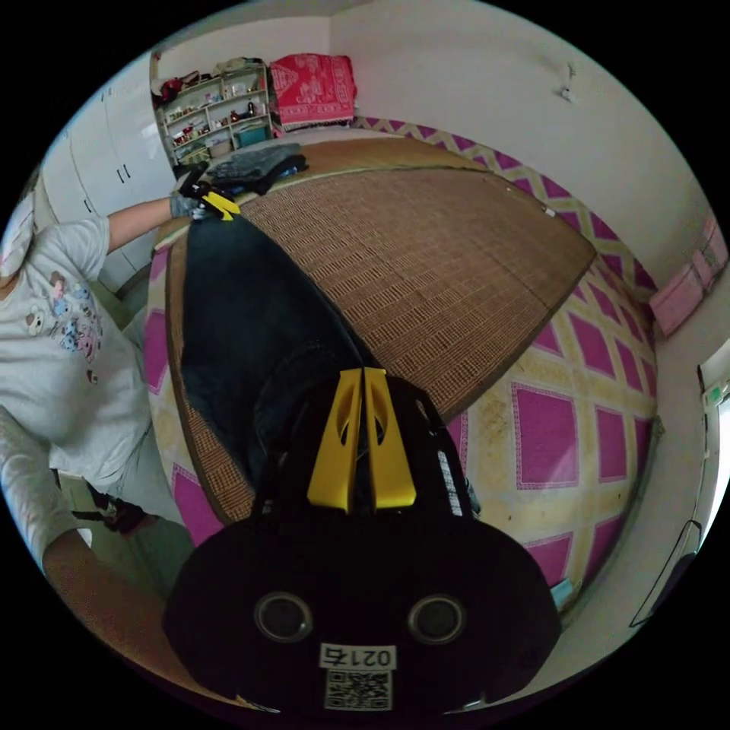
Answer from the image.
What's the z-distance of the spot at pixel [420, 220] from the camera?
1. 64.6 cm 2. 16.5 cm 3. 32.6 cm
1
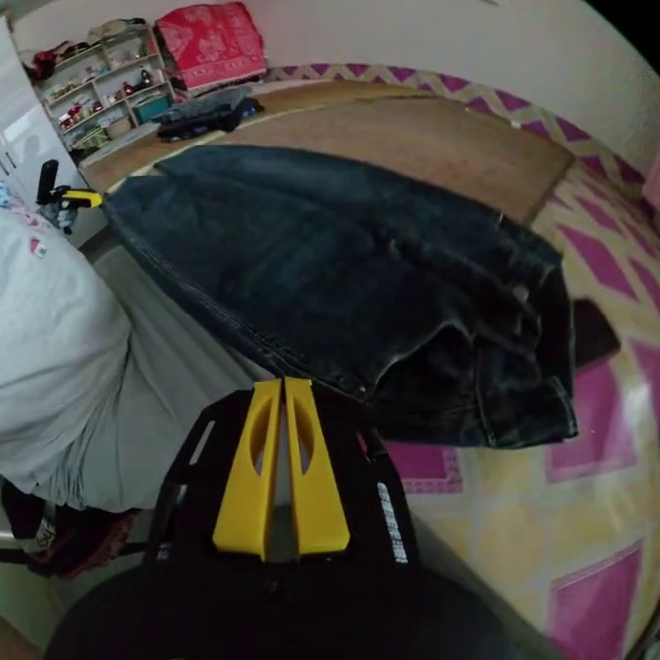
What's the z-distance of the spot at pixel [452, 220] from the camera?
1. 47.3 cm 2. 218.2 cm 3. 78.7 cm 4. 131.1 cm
1
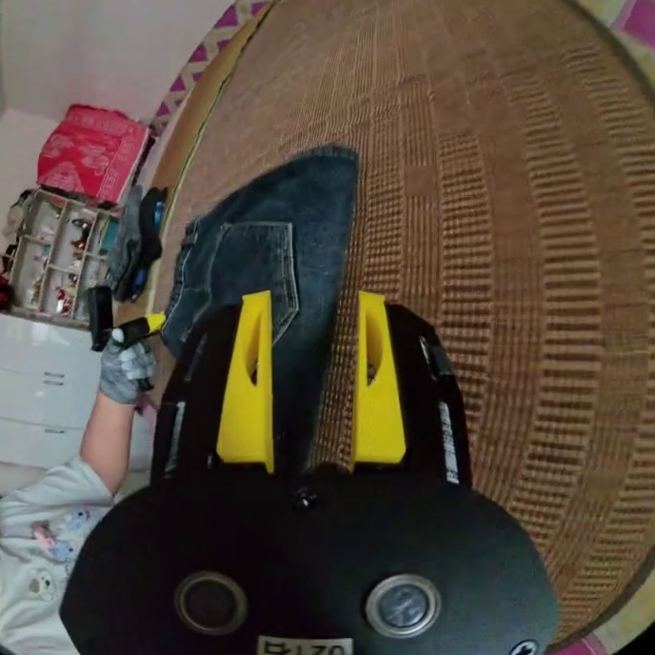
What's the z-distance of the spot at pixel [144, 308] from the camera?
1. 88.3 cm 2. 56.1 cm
1
